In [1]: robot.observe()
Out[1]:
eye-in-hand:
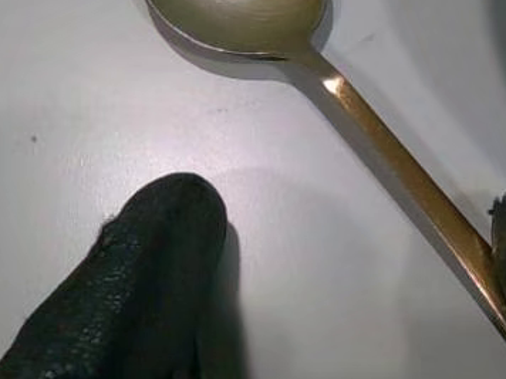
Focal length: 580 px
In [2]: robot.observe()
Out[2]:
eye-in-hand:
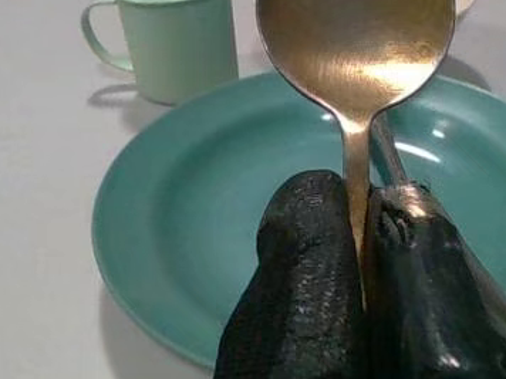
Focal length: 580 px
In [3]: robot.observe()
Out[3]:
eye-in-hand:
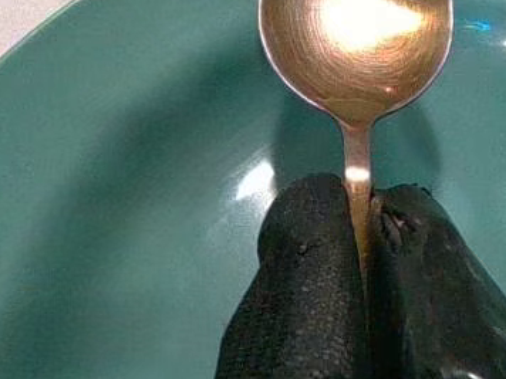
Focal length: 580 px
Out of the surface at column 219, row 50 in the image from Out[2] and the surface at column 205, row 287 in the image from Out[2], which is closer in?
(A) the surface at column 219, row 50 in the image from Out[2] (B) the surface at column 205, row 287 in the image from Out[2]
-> B
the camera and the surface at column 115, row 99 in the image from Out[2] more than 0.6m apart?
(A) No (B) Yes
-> A
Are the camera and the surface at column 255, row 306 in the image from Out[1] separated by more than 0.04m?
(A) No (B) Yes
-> B
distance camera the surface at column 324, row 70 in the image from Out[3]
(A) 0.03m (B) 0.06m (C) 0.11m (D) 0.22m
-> C
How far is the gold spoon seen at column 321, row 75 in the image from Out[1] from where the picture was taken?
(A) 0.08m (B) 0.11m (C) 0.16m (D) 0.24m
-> B
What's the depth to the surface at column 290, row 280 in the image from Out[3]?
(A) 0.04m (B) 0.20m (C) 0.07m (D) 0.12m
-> C
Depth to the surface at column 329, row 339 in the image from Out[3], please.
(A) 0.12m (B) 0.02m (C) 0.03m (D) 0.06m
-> D
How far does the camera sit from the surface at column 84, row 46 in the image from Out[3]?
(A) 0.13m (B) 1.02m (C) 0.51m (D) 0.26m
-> A
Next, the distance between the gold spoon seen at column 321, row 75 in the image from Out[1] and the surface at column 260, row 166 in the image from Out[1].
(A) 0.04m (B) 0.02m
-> B
